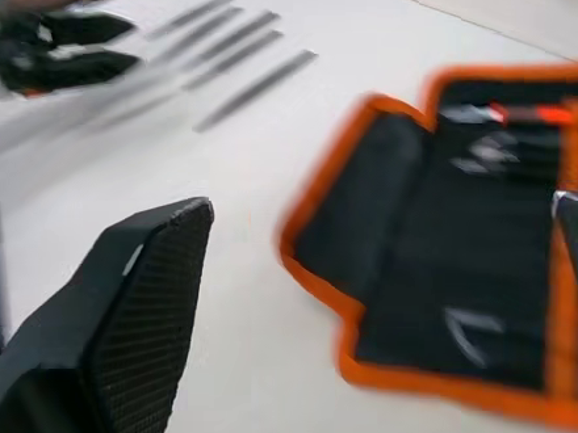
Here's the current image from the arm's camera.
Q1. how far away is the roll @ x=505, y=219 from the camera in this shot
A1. approximately 25.0 cm

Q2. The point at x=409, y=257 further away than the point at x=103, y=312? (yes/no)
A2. yes

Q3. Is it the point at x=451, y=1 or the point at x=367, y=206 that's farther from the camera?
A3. the point at x=451, y=1

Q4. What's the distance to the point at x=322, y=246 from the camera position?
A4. approximately 26.0 cm

